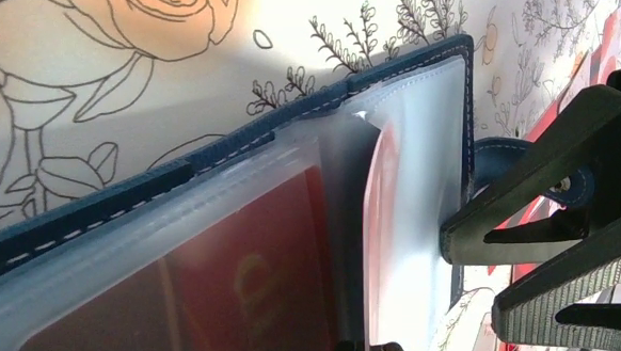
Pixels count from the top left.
Prompt: In this picture, how far from the camera is the point at (79,313)? Measure in cm. Answer in a sentence.
Response: The scene depth at the point at (79,313) is 6.6 cm.

Prompt: What's the distance to the point at (247,61) from the camera position? Measure in cm. Answer in a sentence.
Response: The depth of the point at (247,61) is 8.4 cm.

Prompt: Estimate how far from the lens the point at (188,322) is. Measure in cm. Answer in a sentence.
Response: Measured from the camera, the point at (188,322) is 7.8 cm away.

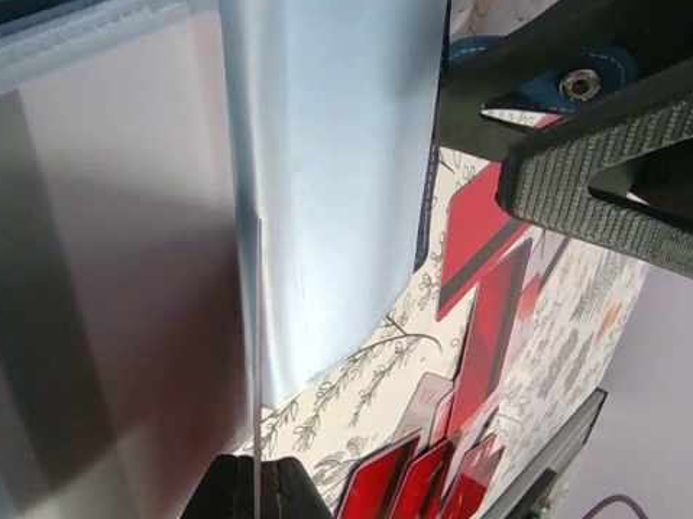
Prompt: In this picture, how far from the camera is the point at (679,271)? Measure in cm. Answer in a sentence.
Response: The scene depth at the point at (679,271) is 14.6 cm.

Prompt: What's the distance to the point at (667,49) from the camera position? Measure in cm. Answer in a sentence.
Response: The depth of the point at (667,49) is 17.0 cm.

Prompt: Estimate how far from the lens the point at (632,385) is. Measure in cm. Answer in a sentence.
Response: Measured from the camera, the point at (632,385) is 82.1 cm away.

